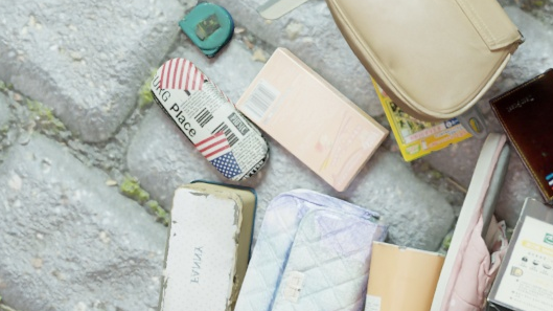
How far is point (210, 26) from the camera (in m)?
1.080
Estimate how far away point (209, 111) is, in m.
1.060
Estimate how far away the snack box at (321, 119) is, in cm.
107.3
